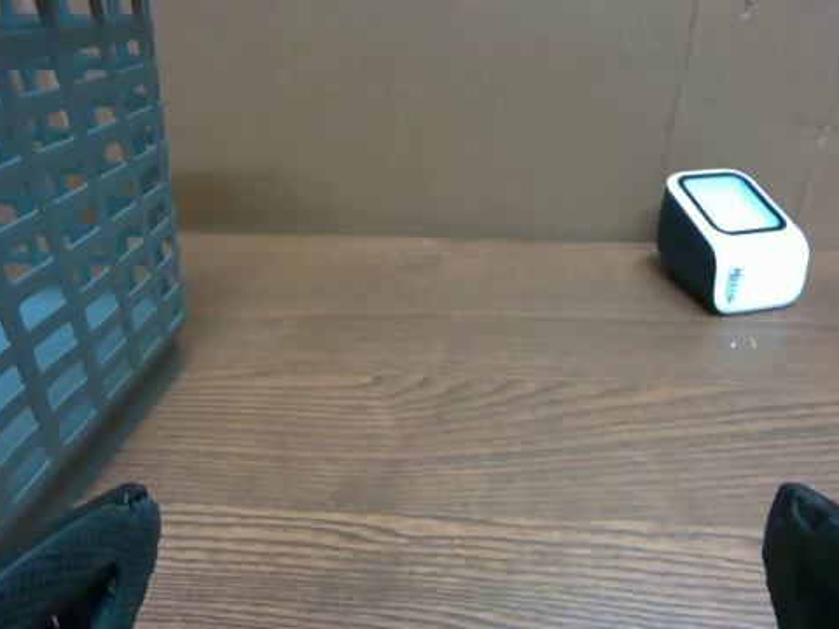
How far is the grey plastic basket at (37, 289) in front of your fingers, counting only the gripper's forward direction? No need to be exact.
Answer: Looking down the gripper's axis, the fingertips are behind the grey plastic basket at (37, 289) by 15 cm.
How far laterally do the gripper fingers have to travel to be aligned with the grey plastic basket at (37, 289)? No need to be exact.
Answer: Measured left/right from the fingertips, the grey plastic basket at (37, 289) sits 18 cm to the left.
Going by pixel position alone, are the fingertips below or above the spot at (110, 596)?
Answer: In the frame, the fingertips are above the spot at (110, 596).
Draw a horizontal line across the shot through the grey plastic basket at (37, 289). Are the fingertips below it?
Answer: Yes.
